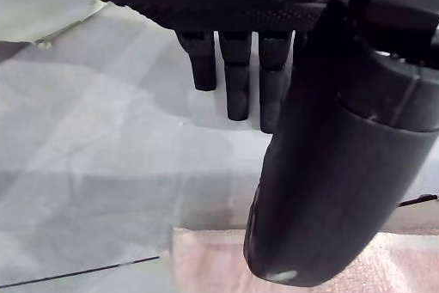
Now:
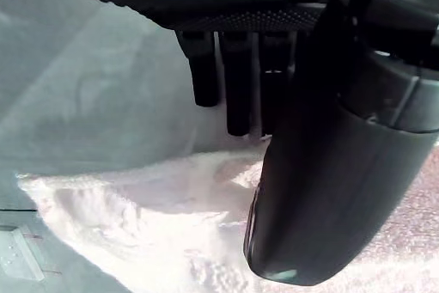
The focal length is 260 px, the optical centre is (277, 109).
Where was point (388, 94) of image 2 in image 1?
on the gripper
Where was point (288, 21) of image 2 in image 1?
on the gripper
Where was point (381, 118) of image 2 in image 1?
on the gripper
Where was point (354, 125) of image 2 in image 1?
on the gripper
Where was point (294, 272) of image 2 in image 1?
on the gripper
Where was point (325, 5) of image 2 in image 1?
on the gripper
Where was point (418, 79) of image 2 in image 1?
on the gripper
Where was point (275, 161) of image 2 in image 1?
on the gripper
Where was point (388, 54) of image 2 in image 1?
on the gripper
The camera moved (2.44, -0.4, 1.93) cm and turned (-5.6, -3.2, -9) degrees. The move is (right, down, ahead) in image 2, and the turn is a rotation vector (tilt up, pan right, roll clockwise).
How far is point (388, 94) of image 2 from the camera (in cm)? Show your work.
In image 1: it moves with the camera, so can't triangulate
Estimated depth ≈ 4.7 cm
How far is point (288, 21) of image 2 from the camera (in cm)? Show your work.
In image 1: it moves with the camera, so can't triangulate
Estimated depth ≈ 7.0 cm
